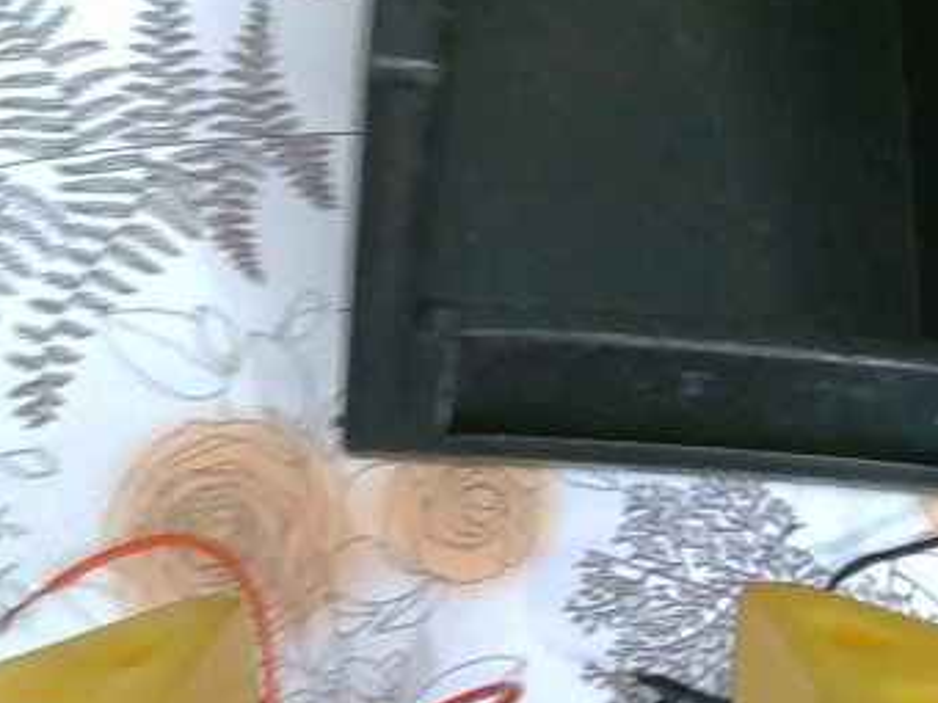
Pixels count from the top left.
Q1. How far ahead of the fingertips is the black bin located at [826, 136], measured along the gripper's pointing direction, in inches?
A1. 5.4 inches

Q2. Looking at the image, how far left or right of the fingertips is the black bin, in inches?
A2. right by 2.7 inches

